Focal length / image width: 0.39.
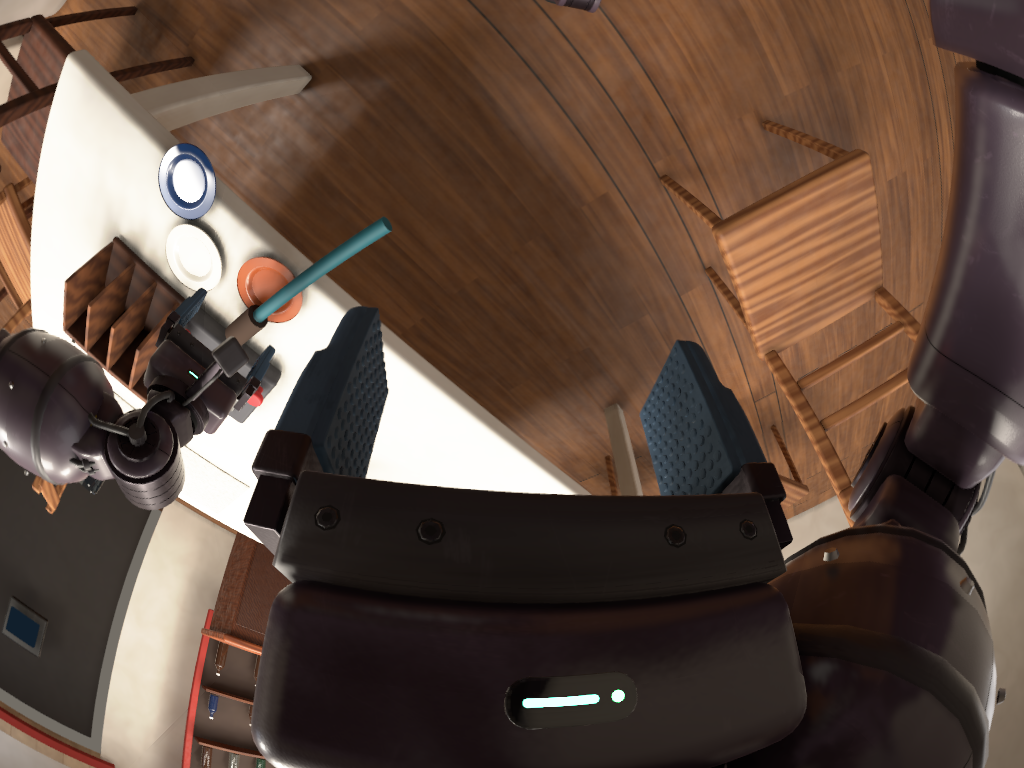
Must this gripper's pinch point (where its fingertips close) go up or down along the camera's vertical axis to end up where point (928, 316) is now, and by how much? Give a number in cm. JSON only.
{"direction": "up", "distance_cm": 2.7}

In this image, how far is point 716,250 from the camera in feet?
3.830

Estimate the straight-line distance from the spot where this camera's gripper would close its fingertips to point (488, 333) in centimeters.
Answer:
130.9

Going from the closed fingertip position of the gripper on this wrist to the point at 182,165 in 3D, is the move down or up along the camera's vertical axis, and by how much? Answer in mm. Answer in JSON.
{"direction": "up", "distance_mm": 249}

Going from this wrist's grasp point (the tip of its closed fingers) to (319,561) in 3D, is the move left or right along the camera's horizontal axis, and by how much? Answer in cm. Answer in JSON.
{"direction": "left", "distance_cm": 3.5}

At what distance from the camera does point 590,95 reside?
2.788 ft

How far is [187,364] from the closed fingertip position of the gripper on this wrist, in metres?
0.336

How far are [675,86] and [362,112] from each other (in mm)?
871

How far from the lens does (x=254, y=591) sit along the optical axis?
5.942 ft

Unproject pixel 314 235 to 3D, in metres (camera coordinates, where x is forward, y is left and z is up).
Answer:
(1.123, 0.648, 0.487)

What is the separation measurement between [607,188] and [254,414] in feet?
3.511

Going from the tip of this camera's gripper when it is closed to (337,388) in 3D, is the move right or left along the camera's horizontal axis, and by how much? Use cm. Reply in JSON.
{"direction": "left", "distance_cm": 4.6}

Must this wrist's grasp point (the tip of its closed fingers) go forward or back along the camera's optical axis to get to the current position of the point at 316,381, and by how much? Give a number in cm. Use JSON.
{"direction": "back", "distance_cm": 4.4}

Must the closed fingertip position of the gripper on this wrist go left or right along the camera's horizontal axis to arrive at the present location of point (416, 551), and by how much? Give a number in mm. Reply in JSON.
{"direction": "left", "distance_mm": 20}

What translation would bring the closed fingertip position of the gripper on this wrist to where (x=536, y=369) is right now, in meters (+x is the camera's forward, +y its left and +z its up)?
(1.419, -0.092, 0.051)

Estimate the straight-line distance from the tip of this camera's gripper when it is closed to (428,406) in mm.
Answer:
477

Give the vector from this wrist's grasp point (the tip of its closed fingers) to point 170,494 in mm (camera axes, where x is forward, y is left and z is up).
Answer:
(106, 294, -100)

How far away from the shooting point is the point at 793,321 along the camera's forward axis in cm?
82.5

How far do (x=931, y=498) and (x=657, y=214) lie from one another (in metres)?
1.148

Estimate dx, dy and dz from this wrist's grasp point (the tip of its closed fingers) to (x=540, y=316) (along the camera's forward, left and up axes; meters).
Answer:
(1.243, -0.096, 0.231)
